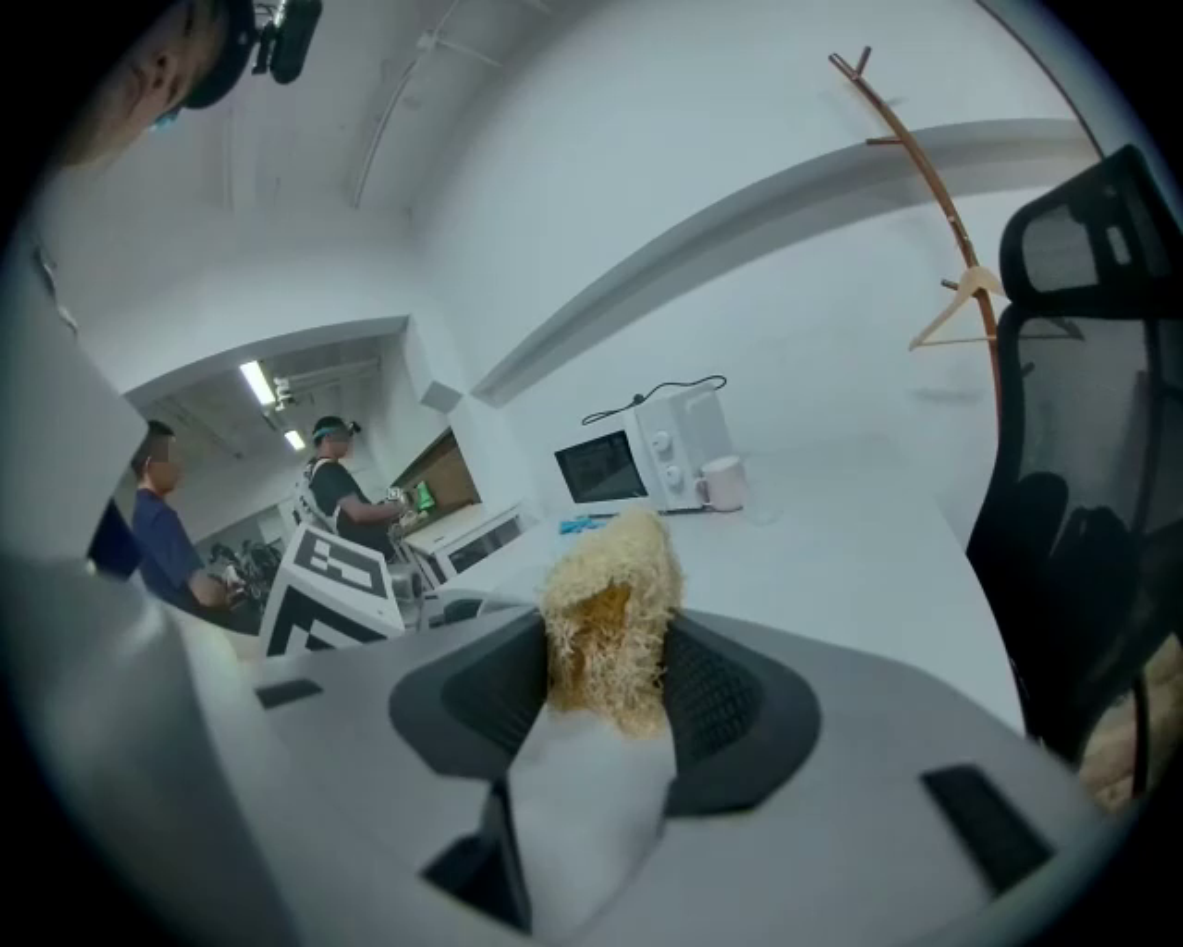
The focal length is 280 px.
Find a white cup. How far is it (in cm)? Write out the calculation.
Position in the image: (721, 485)
Edges: (695, 483), (745, 483)
Size in pixels = 745 - 695 = 50 px
True size ≈ 9.8 cm
Distance from the camera = focal length * true size / size in pixels = 280 * 9.8 / 50 = 54.9 cm
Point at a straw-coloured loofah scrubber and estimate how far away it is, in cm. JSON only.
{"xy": [614, 596], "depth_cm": 8.7}
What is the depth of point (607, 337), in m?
1.097
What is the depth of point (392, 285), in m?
1.382
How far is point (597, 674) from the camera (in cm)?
8.5
